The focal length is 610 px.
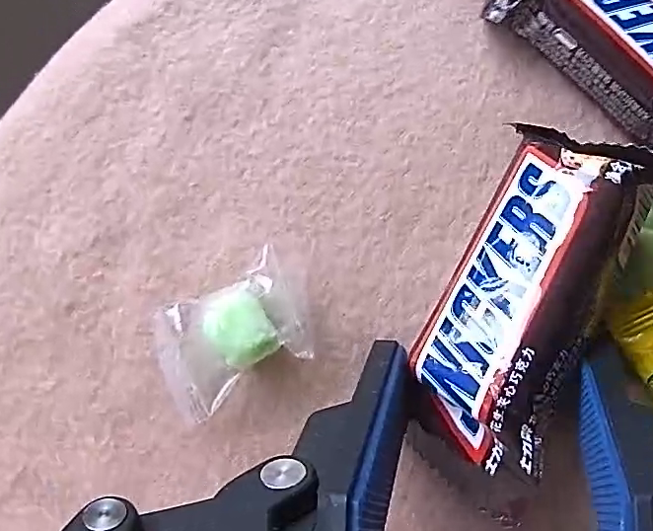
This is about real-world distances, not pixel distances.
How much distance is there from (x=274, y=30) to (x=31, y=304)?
92 mm

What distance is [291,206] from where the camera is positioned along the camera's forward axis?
5.37 inches

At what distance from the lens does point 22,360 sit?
0.140 m

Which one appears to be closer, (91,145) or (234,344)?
(234,344)

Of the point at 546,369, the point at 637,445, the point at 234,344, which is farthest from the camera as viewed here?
the point at 234,344

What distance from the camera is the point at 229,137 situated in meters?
0.141

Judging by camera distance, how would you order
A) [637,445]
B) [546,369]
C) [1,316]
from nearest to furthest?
1. [637,445]
2. [546,369]
3. [1,316]

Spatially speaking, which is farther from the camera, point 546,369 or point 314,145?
point 314,145

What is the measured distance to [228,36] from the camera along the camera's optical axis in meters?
0.145

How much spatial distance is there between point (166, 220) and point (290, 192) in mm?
31

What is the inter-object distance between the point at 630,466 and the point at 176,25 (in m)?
0.143

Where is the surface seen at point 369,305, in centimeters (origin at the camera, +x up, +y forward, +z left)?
(-0.9, 13.1, -0.9)

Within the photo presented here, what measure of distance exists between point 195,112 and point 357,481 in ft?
0.317

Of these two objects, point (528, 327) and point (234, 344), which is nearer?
point (528, 327)

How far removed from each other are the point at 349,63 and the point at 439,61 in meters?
0.022

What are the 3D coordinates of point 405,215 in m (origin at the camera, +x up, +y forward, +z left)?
(0.011, 0.132, -0.017)

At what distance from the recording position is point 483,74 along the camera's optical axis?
135mm

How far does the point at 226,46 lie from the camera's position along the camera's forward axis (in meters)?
0.145

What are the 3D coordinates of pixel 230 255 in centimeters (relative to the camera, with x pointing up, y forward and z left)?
(0.2, 13.7, 2.2)

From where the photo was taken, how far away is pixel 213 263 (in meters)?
0.137

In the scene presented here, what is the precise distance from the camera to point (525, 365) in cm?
9.8

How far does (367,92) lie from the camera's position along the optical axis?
0.138 meters

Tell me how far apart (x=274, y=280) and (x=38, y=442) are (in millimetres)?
76
